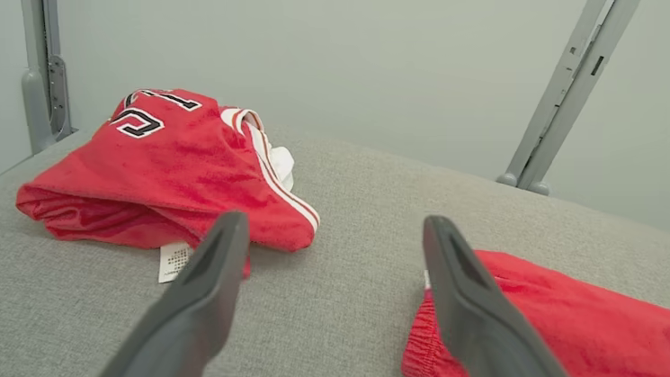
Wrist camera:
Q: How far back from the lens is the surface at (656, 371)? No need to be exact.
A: approximately 21 centimeters
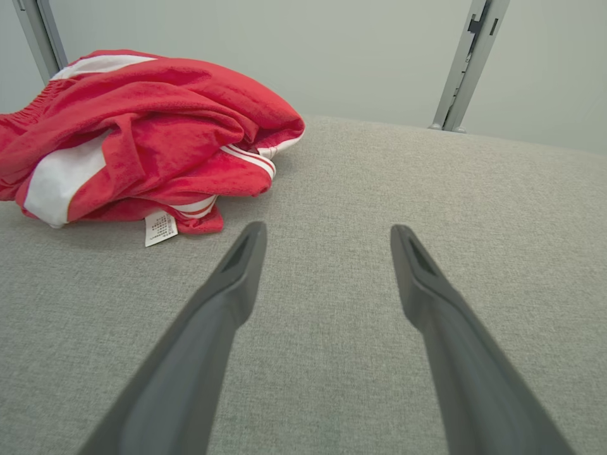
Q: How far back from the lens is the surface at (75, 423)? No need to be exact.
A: approximately 16 centimeters
